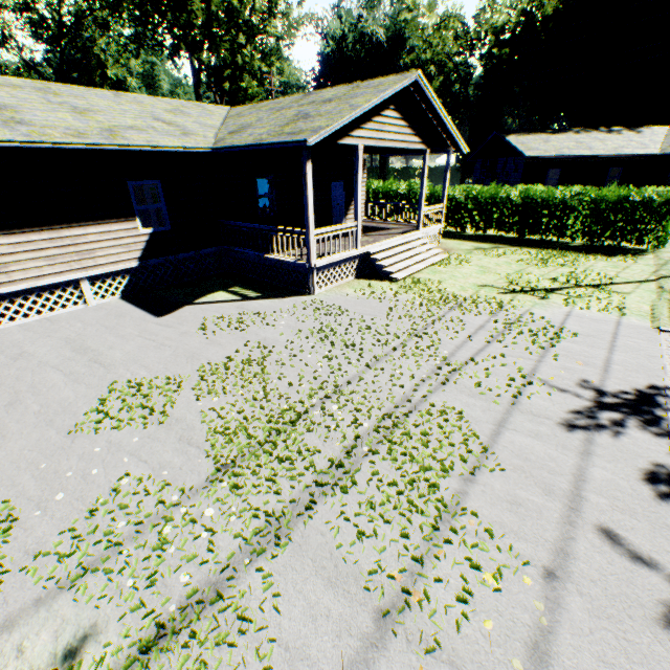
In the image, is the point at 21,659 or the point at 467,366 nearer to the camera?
the point at 21,659

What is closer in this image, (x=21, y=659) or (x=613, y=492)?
(x=21, y=659)

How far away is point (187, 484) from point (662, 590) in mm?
5385

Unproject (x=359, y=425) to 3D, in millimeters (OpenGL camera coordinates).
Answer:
(404, -1486, -5496)

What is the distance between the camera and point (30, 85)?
11336 millimetres

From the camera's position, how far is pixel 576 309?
980 centimetres

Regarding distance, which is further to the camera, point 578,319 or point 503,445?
point 578,319

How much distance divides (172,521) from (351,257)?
10126 mm

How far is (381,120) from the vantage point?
1149cm

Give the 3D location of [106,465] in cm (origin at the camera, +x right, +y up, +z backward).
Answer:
(-331, -188, -484)

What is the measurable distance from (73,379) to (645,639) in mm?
9186

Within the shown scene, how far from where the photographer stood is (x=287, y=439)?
5.24 m

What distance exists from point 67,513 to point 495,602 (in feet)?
16.3

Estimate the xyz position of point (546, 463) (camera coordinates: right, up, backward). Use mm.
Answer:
(3006, -1818, -4750)

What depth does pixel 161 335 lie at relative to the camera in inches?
341

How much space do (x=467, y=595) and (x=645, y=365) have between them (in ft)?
21.8

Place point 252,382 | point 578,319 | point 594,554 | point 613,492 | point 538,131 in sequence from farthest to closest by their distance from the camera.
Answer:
point 538,131 → point 578,319 → point 252,382 → point 613,492 → point 594,554

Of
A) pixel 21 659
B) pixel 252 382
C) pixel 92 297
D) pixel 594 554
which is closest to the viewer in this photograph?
pixel 21 659

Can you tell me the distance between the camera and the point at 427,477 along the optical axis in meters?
4.48

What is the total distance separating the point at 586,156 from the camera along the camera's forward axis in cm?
2567

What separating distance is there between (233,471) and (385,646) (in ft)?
8.80

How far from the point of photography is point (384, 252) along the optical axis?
43.7 feet

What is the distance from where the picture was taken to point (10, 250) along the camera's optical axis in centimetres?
888
